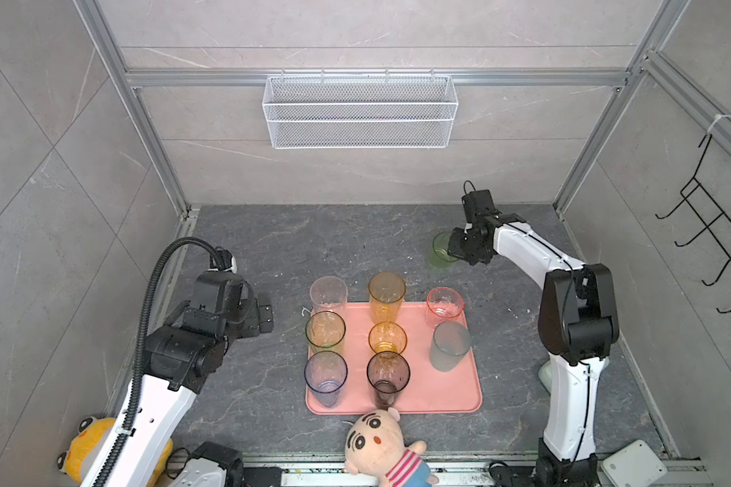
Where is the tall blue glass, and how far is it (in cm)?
(326, 374), 85.3 cm
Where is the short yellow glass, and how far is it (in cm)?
(385, 335), 91.0 cm
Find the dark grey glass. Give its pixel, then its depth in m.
(387, 381), 0.868 m
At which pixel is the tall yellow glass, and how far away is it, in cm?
(390, 289), 87.4 cm
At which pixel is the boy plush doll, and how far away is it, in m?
(376, 437), 0.727 m
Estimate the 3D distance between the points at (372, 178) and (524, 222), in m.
0.54
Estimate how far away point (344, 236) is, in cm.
116.5
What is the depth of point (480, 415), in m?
0.84
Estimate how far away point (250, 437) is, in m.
0.81
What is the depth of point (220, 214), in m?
1.23
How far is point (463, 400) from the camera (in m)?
0.85
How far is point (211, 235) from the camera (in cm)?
116.7
